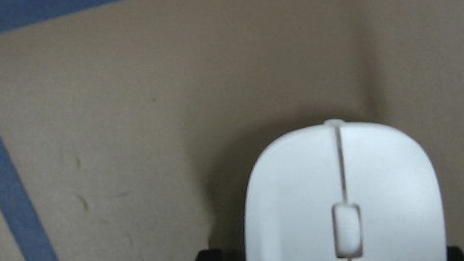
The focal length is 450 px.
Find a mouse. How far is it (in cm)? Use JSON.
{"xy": [344, 227], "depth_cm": 13.0}
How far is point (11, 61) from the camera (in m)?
0.13
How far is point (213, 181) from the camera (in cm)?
14.4
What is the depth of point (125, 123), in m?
0.14
